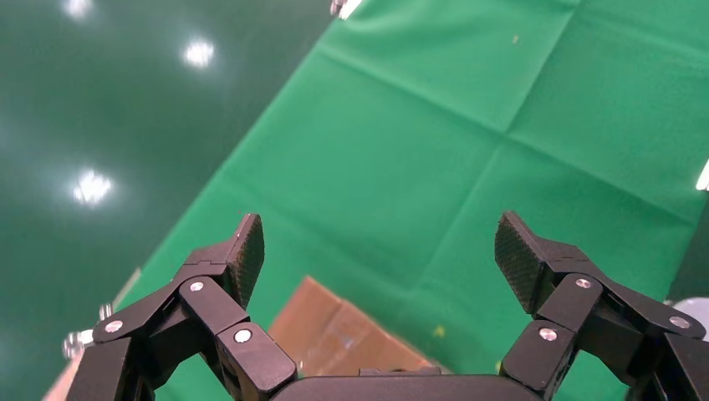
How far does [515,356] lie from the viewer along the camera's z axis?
0.254 ft

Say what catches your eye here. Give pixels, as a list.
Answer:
- box [334, 334]

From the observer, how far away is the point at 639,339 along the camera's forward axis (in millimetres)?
93

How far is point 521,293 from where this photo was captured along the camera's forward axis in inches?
5.20

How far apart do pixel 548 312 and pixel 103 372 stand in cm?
10.4

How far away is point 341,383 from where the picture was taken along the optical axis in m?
0.071

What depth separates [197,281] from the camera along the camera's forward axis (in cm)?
10.8

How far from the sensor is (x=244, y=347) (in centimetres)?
8.3

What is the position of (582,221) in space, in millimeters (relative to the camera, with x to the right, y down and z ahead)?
(155, 12, 248)

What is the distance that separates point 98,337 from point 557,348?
107 millimetres

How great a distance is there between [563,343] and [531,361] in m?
0.011

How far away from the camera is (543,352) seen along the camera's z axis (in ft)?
0.258

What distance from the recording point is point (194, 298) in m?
0.100

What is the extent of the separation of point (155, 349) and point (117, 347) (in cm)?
1.3

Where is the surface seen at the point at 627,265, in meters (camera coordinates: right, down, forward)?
(0.180, 0.040, 0.239)
